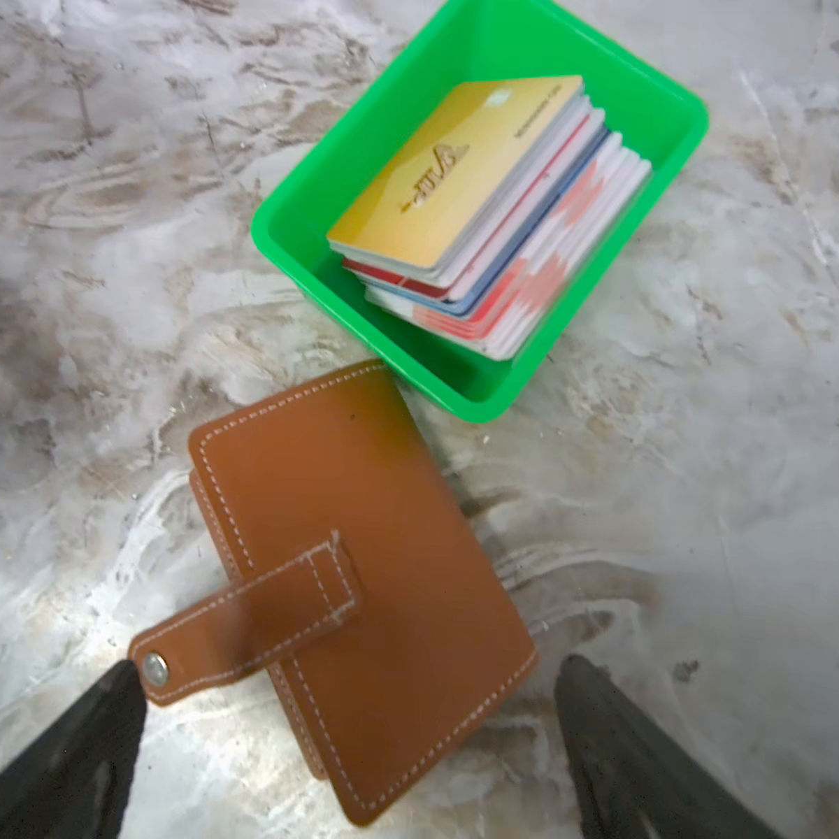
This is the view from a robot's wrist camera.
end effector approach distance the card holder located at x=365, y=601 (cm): 3
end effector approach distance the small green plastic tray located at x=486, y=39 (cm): 16
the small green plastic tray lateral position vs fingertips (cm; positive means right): 5
